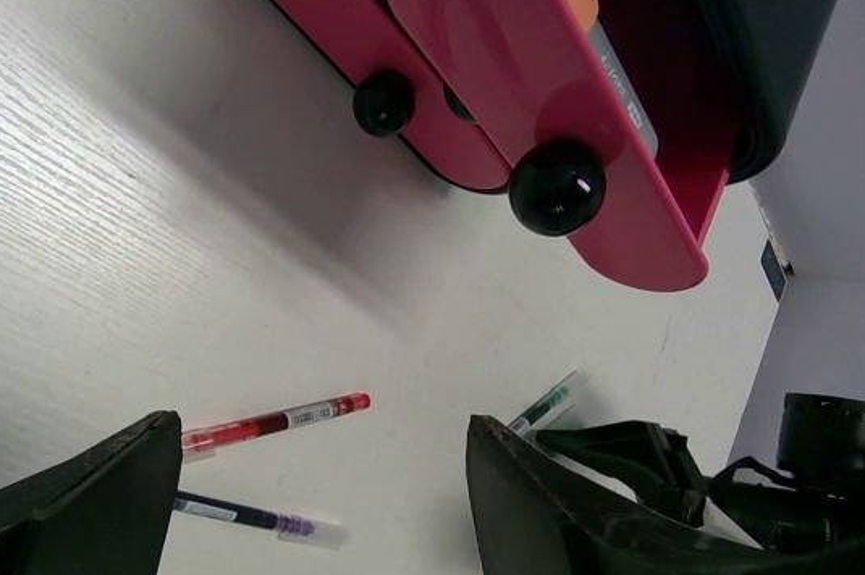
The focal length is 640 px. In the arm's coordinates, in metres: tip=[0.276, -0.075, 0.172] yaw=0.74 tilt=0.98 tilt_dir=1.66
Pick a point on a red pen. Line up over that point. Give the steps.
Red pen: at (275, 423)
Going straight down, the gripper lands at: (80, 351)
Offset right in the picture ≈ 0.096 m
Offset up in the picture ≈ -0.048 m
Picture right, in the arm's axes = (cos(yaw), sin(yaw)) = (cos(0.74), sin(0.74)) = (0.738, 0.674)
Picture up, in the arm's axes = (-sin(yaw), cos(yaw)) = (-0.674, 0.738)
Move = offset right · picture right + offset up · picture up = 0.096 · (0.738, 0.674) + (-0.048) · (-0.674, 0.738) = (0.103, 0.029) m
Goal = tip + move = (0.276, -0.075) + (0.103, 0.029) = (0.379, -0.046) m
Length of the move = √(0.103² + 0.029²) = 0.107 m
Lined up before moving (within 0.02 m)? 0.107 ≥ 0.02, so no
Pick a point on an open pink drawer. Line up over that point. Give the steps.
Open pink drawer: at (518, 60)
Going straight down, the gripper lands at: (80, 351)
Offset right in the picture ≈ 0.073 m
Offset up in the picture ≈ 0.095 m
Picture right, in the arm's axes = (cos(yaw), sin(yaw)) = (cos(0.74), sin(0.74)) = (0.738, 0.674)
Picture up, in the arm's axes = (-sin(yaw), cos(yaw)) = (-0.674, 0.738)
Move = offset right · picture right + offset up · picture up = 0.073 · (0.738, 0.674) + 0.095 · (-0.674, 0.738) = (-0.010, 0.119) m
Goal = tip + move = (0.276, -0.075) + (-0.010, 0.119) = (0.266, 0.044) m
Length of the move = √((-0.010)² + 0.119²) = 0.119 m
Lined up before moving (within 0.02 m)? 0.119 ≥ 0.02, so no
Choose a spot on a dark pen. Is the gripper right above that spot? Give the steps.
Dark pen: at (243, 517)
Going straight down, the gripper lands at: (80, 351)
Offset right in the picture ≈ 0.075 m
Offset up in the picture ≈ -0.094 m
Picture right, in the arm's axes = (cos(yaw), sin(yaw)) = (cos(0.74), sin(0.74)) = (0.738, 0.674)
Picture up, in the arm's axes = (-sin(yaw), cos(yaw)) = (-0.674, 0.738)
Move = offset right · picture right + offset up · picture up = 0.075 · (0.738, 0.674) + (-0.094) · (-0.674, 0.738) = (0.119, -0.019) m
Goal = tip + move = (0.276, -0.075) + (0.119, -0.019) = (0.395, -0.094) m
Length of the move = √(0.119² + (-0.019)²) = 0.121 m
Lined up (within 0.02 m)? 0.121 ≥ 0.02, so no
